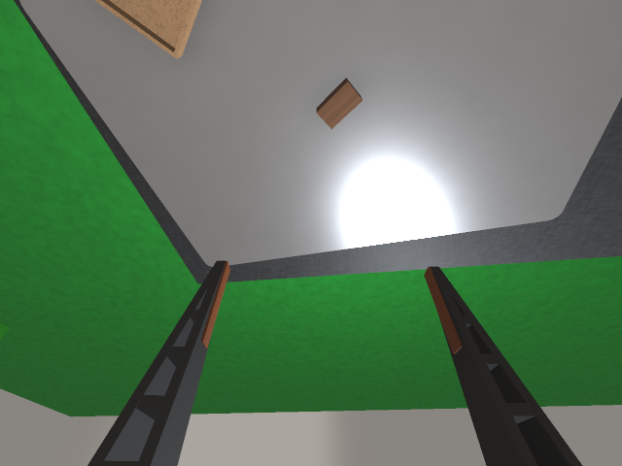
**Question:** the block located at 338,104 or the spot at 621,222 nearer to camera
**Answer:** The block located at 338,104.

**Question:** Is it the spot at 226,176 or the spot at 469,98 that's closer to the camera?
**Answer:** The spot at 469,98.

**Question:** Say the depth of the spot at 528,211. [m]
**Answer:** 0.432 m.

**Question:** which one closer to camera, the spot at 145,273 or the spot at 498,227?
**Answer:** The spot at 498,227.

**Question:** What is the distance between the camera and the spot at 406,322 (m)?
**Answer:** 2.255 m.

